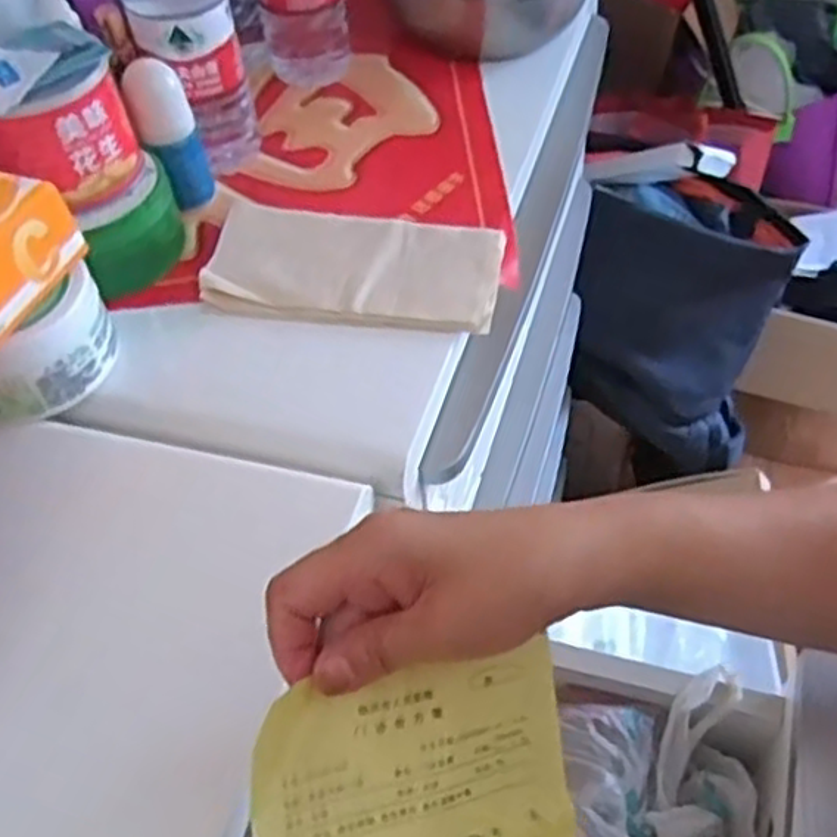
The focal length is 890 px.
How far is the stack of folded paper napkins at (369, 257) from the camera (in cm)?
56.7
